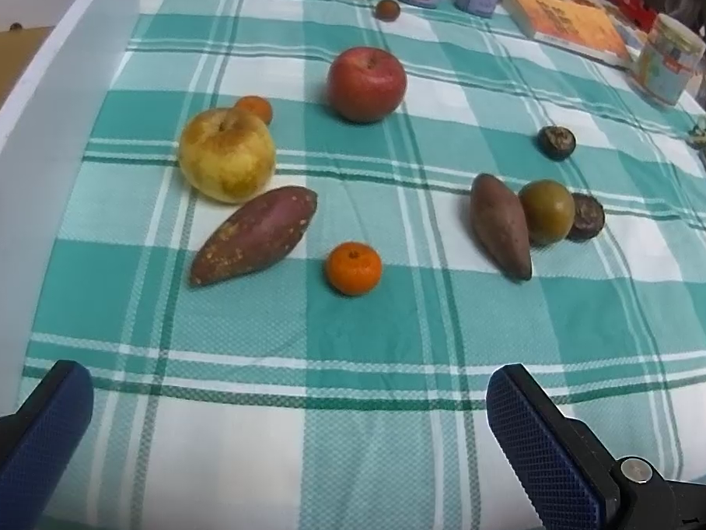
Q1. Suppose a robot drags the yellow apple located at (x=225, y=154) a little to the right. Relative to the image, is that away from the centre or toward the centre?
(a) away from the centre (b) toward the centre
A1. b

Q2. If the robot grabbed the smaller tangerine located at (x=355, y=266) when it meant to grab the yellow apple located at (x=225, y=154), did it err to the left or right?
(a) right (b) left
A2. a

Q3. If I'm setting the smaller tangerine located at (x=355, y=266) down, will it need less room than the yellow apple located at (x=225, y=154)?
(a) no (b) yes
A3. b

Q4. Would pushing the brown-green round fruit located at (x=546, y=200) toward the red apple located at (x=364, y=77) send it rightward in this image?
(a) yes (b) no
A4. b

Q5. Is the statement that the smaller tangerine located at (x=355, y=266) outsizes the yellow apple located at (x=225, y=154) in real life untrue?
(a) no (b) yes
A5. b

